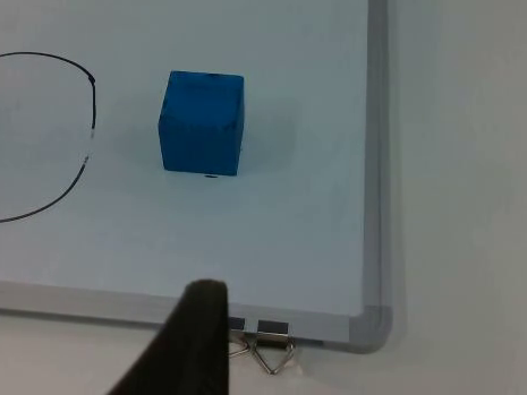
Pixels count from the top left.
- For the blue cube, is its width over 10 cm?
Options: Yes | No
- No
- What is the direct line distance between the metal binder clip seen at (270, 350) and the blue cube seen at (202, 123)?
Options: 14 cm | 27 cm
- 14 cm
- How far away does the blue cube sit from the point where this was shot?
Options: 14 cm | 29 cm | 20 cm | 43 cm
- 43 cm
